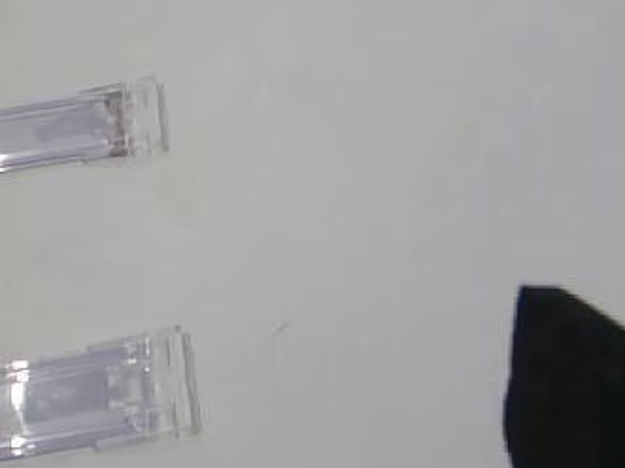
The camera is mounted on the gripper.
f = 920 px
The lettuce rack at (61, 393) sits 0.336 m from the camera.
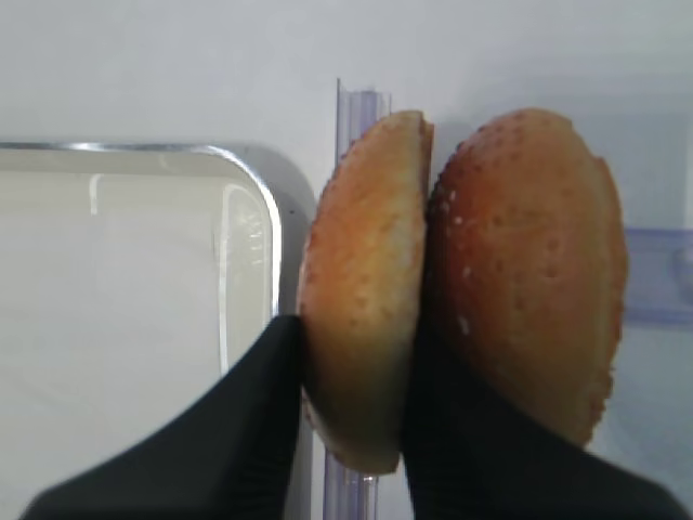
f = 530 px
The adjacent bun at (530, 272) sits 0.102 m from the camera.
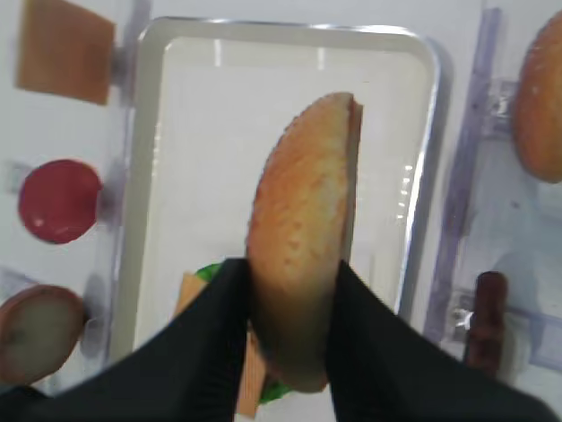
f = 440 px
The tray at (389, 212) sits 0.321 m from the camera.
